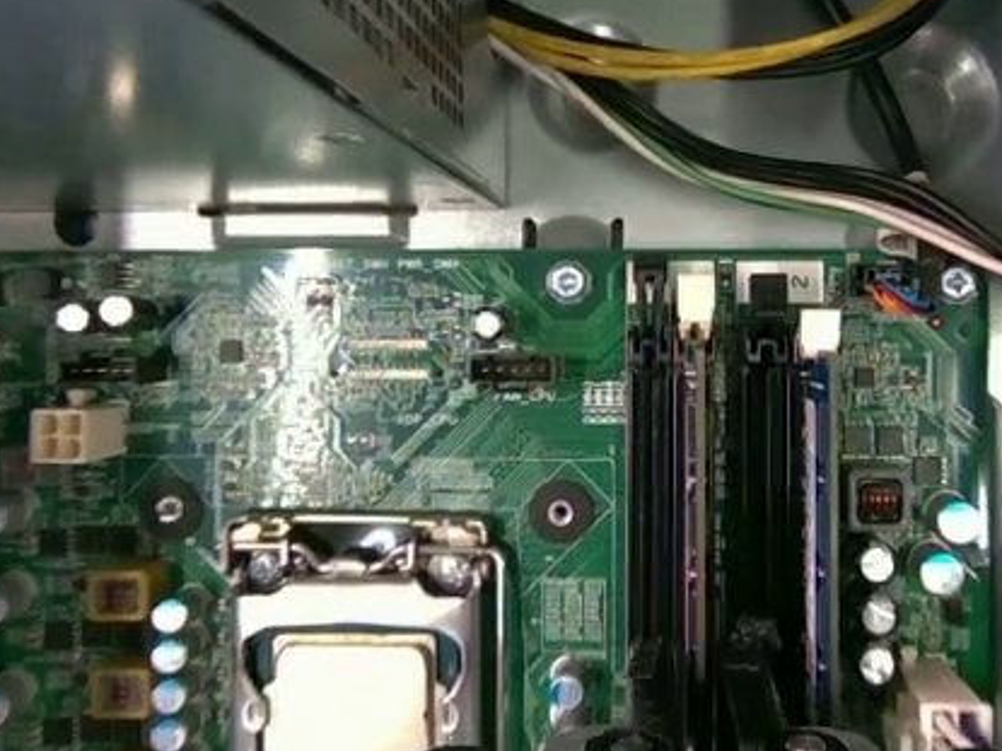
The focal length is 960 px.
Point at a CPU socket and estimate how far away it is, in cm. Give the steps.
Position in the image: (356, 682)
Edges: (235, 676), (505, 670)
Span in the image = √((505 - 235)² + (676 - 670)²) = 270 px
Actual span ≈ 5.0 cm
Depth = focal length · actual span / span in the image = 960 · 5.0 / 270 = 17.8 cm
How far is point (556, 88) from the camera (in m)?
0.172
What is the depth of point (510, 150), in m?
0.192
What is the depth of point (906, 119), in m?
0.189
